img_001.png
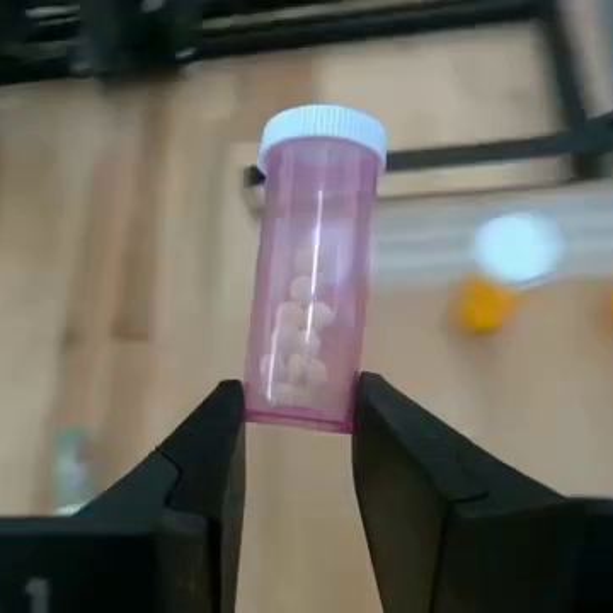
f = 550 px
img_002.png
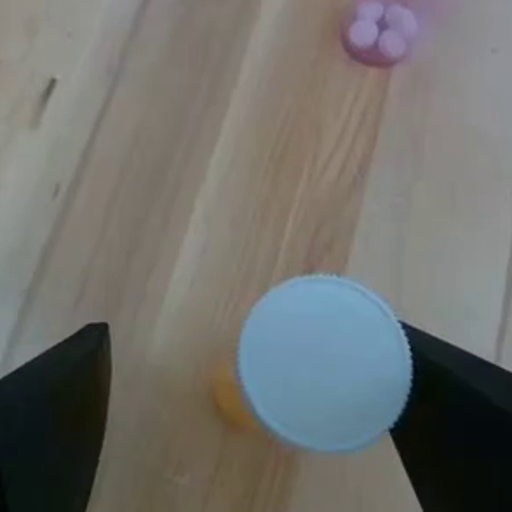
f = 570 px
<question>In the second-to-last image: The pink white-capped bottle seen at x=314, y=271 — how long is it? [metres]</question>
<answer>Somewhere around 0.063 m.</answer>
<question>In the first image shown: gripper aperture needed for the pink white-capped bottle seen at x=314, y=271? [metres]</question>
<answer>The pink white-capped bottle seen at x=314, y=271: about 0.023 m.</answer>
